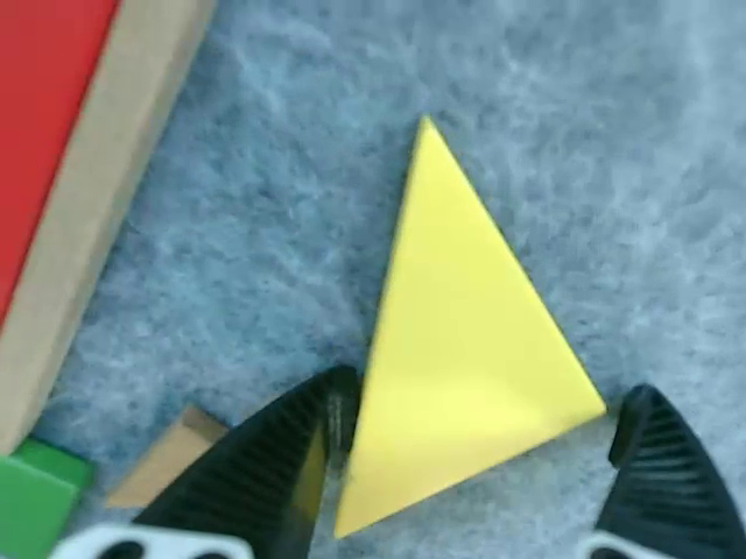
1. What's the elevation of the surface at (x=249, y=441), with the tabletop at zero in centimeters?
2.4
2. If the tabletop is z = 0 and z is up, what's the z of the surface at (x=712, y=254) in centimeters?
0.0
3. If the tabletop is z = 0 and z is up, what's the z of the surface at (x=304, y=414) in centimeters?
1.6
